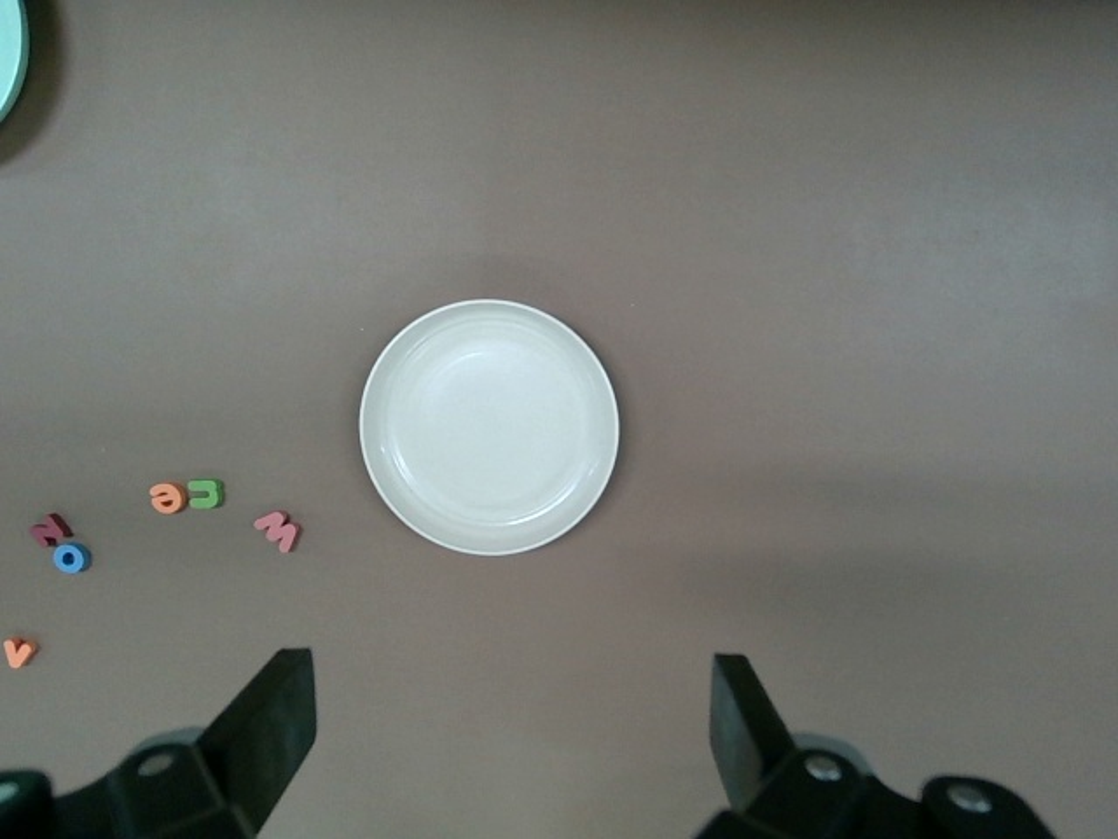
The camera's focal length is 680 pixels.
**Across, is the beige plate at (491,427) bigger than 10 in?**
No

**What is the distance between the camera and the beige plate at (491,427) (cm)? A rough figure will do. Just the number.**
53

